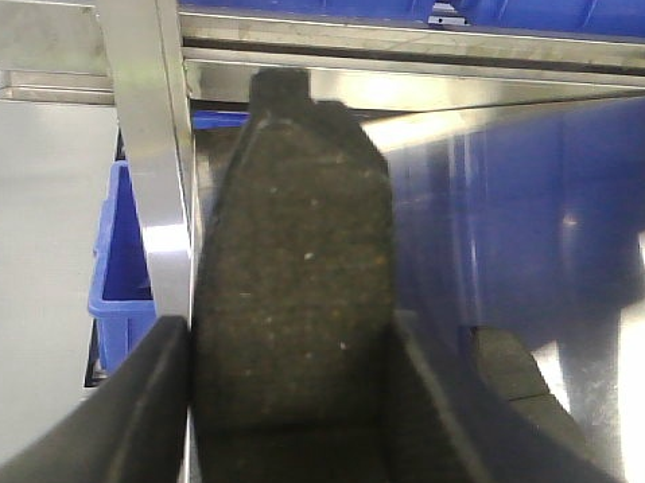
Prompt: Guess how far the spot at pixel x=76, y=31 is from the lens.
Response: 22.7 in

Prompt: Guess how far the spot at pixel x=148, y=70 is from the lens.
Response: 22.2 in

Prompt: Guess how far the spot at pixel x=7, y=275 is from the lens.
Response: 61.1 in

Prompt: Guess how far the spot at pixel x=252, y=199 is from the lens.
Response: 4.1 in

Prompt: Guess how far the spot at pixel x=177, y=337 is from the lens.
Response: 4.4 in

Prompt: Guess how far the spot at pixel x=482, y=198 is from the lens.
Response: 21.0 in

